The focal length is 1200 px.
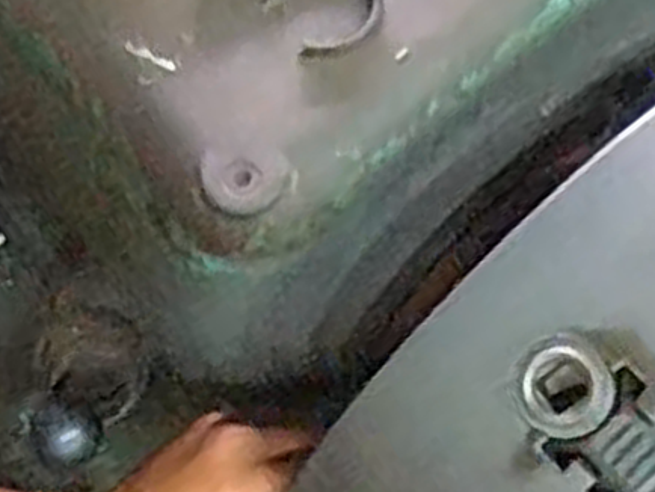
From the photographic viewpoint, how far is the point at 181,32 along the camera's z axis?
0.433m

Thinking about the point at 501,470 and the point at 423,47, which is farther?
the point at 423,47

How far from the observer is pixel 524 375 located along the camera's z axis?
359 mm

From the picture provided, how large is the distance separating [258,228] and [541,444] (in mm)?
121

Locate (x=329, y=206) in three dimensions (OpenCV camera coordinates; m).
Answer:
(0.001, -0.014, 0.421)

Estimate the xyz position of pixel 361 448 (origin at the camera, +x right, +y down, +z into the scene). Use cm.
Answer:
(1.1, 6.6, 39.2)

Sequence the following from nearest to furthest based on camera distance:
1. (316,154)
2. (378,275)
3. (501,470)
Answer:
(501,470)
(316,154)
(378,275)

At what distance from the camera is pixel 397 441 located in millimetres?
383

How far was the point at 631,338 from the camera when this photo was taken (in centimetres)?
35.6

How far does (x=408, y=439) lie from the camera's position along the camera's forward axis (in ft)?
1.250

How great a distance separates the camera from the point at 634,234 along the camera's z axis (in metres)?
0.358

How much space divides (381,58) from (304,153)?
4.5cm

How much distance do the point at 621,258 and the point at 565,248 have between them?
1.7 cm

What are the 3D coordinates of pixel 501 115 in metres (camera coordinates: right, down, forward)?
(0.066, -0.049, 0.448)

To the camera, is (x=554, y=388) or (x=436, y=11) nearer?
(x=554, y=388)

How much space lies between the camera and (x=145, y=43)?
1.414ft

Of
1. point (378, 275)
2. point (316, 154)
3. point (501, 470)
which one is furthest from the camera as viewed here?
point (378, 275)

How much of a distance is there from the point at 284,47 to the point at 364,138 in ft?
0.146

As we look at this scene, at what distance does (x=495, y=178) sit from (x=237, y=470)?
0.490 feet

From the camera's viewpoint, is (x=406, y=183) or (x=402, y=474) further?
(x=406, y=183)

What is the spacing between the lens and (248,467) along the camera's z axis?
1.522 ft

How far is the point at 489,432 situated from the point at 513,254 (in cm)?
5.5

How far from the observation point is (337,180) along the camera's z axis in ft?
1.373
